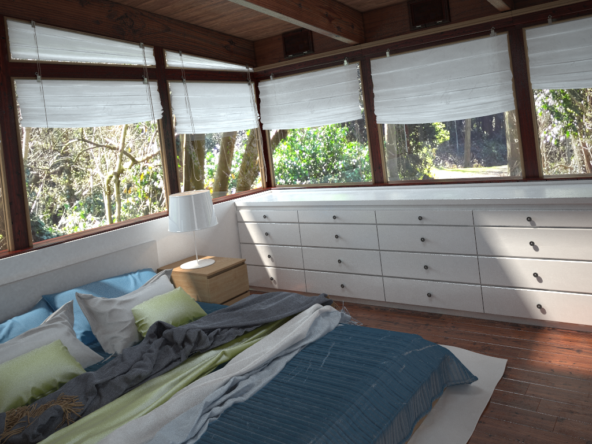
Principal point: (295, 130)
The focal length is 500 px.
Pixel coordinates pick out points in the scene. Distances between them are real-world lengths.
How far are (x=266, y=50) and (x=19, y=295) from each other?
3384mm

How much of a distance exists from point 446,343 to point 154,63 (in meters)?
3.22

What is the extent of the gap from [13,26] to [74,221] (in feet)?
4.81

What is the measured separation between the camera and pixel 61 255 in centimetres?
354

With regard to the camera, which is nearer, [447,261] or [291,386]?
[291,386]

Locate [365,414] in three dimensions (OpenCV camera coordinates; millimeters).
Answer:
(299, 1227, 2181)

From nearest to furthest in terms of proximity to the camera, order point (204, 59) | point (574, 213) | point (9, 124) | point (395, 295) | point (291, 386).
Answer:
point (291, 386) < point (574, 213) < point (9, 124) < point (395, 295) < point (204, 59)

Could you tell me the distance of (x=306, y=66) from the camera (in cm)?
516

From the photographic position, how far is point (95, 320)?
10.4 feet

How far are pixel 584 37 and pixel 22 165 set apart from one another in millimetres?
4116

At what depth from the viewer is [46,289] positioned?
11.2 feet

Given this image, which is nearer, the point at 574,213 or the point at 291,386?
the point at 291,386

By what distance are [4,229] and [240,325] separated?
1.77 meters

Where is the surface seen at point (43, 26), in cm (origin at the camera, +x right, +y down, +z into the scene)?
(-186, -77, 371)

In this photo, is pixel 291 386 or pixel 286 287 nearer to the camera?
pixel 291 386

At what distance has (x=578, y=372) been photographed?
9.14 feet

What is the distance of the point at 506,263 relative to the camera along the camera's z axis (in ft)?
11.5

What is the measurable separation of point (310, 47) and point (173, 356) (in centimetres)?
341

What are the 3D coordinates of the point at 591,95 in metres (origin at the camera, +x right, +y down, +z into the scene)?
(2.20, -0.26, 3.75)

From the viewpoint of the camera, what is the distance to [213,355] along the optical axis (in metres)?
2.70

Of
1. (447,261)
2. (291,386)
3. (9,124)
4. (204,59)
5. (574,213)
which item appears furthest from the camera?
(204,59)

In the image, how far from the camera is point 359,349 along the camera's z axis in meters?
2.70

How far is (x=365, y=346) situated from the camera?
2.74 meters
